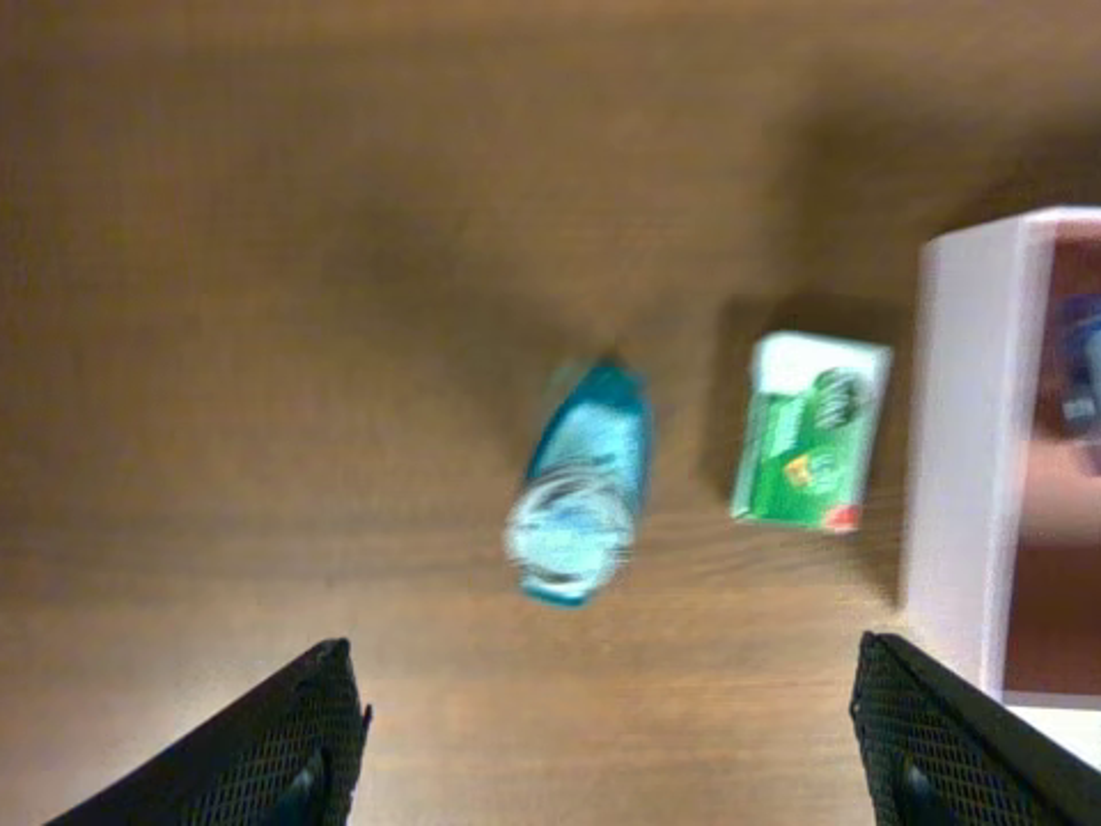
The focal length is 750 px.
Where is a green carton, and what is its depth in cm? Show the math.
Location: (815, 375)
Edge pixels: (796, 526), (825, 337)
Size in pixels = sqrt((825 - 796)**2 + (526 - 337)**2) = 191 px
Actual size ~ 8.8 cm
Depth = focal length * actual size / size in pixels = 750 * 8.8 / 191 = 34.6 cm
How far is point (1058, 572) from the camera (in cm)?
37.3
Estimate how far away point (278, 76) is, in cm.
35.9
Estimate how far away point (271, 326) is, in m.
0.37
